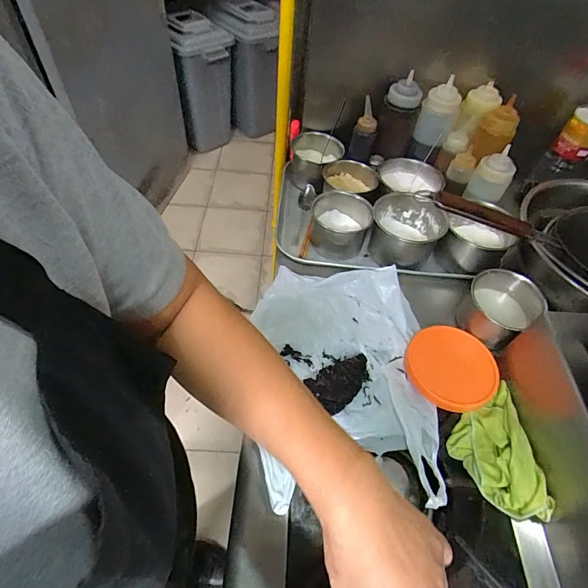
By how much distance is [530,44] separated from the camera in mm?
685

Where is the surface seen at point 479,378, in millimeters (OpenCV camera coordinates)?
(283, 128, 580)

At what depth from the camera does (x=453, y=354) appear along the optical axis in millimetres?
608

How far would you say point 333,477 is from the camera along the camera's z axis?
27.1cm

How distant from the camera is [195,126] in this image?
6.223ft

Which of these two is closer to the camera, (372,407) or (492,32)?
(372,407)

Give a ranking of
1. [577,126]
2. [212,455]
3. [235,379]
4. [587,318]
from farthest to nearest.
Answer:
[212,455] → [577,126] → [587,318] → [235,379]

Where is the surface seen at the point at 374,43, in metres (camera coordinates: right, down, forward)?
(0.157, -0.487, 0.741)

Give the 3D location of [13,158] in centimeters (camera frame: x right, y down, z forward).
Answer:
(-12.4, -6.0, 16.8)

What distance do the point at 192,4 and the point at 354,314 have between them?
1.512 m

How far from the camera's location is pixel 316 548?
46.3 centimetres

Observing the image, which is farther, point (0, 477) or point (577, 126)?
point (577, 126)

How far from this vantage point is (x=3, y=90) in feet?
0.566

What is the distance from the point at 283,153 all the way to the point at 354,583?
91.2 centimetres

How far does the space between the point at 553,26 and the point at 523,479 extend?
2.384 ft

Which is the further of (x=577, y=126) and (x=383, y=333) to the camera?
(x=577, y=126)

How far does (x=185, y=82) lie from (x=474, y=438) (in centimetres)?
183.1

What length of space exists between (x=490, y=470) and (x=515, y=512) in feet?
0.180

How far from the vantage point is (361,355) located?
635 mm

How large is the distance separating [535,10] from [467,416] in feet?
2.128

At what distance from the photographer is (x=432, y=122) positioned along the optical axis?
74.5 cm

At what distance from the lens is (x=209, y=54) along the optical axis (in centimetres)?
162.1

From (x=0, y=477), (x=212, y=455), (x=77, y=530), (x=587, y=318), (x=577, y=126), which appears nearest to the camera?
(x=0, y=477)
